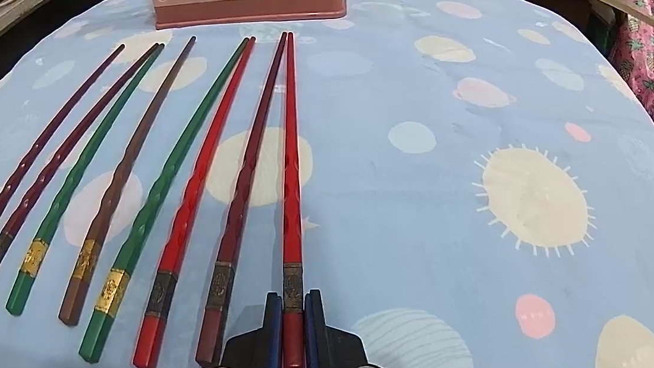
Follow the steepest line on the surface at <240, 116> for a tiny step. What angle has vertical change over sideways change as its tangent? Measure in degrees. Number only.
0
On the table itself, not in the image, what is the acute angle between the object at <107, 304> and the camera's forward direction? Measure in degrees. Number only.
18
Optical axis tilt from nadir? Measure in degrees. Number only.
43
